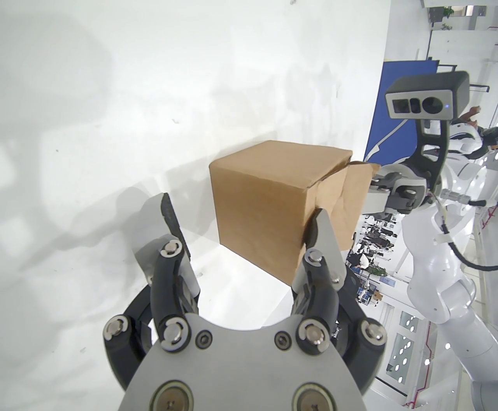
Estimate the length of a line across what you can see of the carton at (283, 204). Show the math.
Real size ≈ 12.8 cm
Edge pixels: (211, 178), (354, 230)
Size in pixels = √((354 − 211)² + (230 − 178)²) = 152 px
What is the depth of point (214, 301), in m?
0.21
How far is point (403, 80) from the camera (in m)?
0.17
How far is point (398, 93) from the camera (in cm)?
17.3
